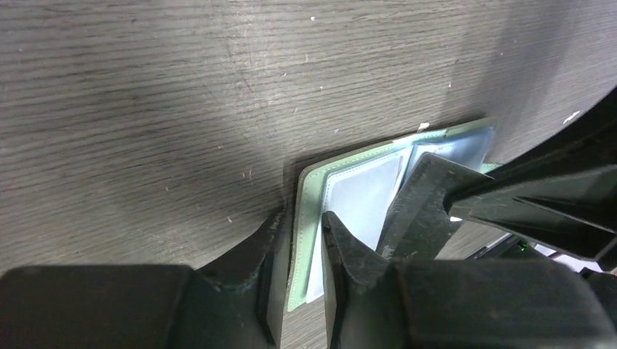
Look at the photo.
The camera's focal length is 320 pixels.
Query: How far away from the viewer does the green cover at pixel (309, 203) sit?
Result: 15.5 cm
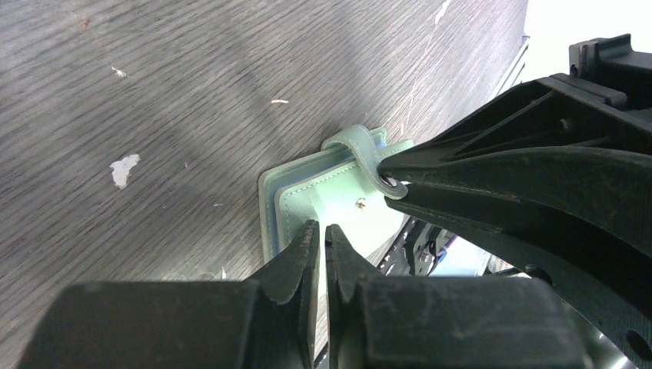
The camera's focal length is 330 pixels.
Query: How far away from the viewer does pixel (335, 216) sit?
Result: 16.4 cm
